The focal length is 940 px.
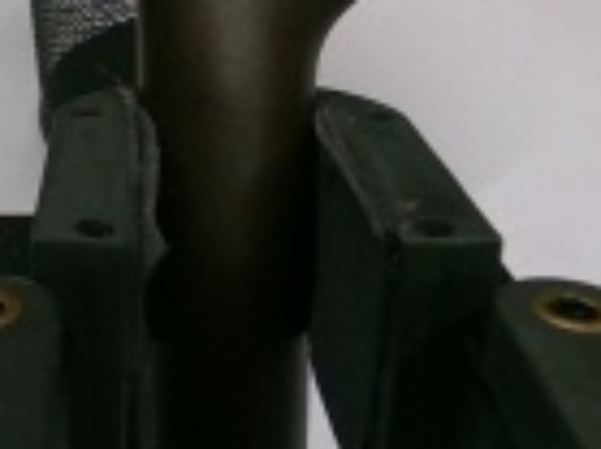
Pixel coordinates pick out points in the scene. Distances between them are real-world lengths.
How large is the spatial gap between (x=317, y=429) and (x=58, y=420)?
168 mm

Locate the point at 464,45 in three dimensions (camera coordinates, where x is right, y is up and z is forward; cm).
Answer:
(5.5, 6.2, 33.1)

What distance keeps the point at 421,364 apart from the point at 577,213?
213 mm

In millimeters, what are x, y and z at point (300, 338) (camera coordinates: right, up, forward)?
(0, -12, 104)

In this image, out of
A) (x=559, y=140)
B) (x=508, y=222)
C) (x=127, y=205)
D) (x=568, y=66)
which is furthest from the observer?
(x=568, y=66)

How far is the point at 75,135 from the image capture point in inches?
3.69

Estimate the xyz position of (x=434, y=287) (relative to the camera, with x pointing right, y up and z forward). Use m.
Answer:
(0.011, -0.005, 0.080)

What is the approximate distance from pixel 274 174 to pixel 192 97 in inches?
0.47

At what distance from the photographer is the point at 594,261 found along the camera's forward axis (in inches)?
10.73

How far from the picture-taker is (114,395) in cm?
7.9

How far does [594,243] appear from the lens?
0.277m

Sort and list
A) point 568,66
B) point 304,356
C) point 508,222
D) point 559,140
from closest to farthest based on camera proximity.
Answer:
point 304,356 → point 508,222 → point 559,140 → point 568,66

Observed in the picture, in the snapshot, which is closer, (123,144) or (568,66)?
(123,144)

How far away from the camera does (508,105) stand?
313 mm

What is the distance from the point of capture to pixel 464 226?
8.2cm

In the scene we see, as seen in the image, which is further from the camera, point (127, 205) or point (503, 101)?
point (503, 101)

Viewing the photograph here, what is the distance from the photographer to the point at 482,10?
34.6 centimetres

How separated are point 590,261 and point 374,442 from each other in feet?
0.655

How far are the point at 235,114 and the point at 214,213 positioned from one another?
0.011m

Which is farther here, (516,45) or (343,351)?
(516,45)

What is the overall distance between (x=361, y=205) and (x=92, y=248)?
0.082 feet

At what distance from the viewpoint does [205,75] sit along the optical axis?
98 mm

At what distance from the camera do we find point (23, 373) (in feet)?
0.211
